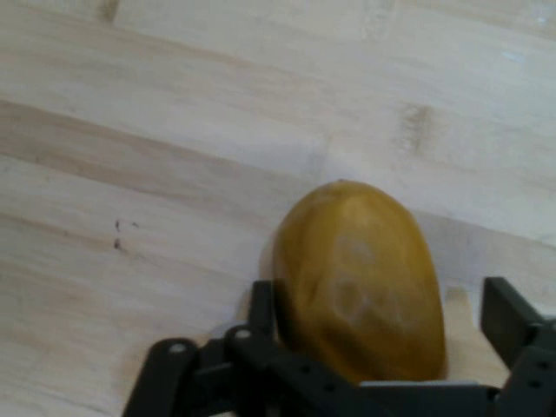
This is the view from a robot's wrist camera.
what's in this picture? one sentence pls A rounded, shiny yellow-brown object sits on a pale wooden surface, with black gripper fingers at the bottom of the frame.
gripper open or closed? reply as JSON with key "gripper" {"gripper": "open"}
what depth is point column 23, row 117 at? It's 23.7 cm away.
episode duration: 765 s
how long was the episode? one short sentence The episode lasted 765 s.
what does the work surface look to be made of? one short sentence It looks like light-coloured wood.
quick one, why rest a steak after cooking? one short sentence Resting helps the meat hold on to more of its juices when it's cut.
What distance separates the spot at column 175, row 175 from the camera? Maybe 23.1 cm.
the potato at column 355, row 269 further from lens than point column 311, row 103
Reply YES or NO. NO
